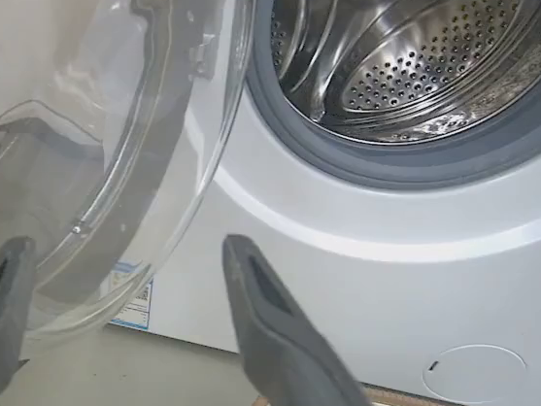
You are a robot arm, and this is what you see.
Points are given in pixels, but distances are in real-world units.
Now find how far the spot at 374,374 is from the spot at 202,334. Roughly is fine. Answer in a sentence. My estimate is 9 in.
Now find how far the spot at 389,111 is from the spot at 413,328. Roughly is fine. Answer in a sentence. My estimate is 15 in.
Now find how far the spot at 486,118 is from the spot at 353,309. Roughly is fine. Answer in a sentence. My estimate is 10 in.
